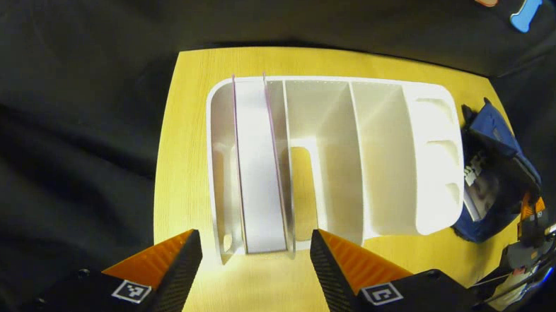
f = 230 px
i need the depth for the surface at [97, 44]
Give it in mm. Depth: 262 millimeters.
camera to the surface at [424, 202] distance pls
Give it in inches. 10.0 inches or so.
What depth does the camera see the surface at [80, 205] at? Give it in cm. It's about 41.3 centimeters away.
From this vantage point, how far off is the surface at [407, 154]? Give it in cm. About 27.7 centimeters from the camera.
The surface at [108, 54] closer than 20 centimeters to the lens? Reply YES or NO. NO.
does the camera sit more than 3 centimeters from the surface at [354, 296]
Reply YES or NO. YES.
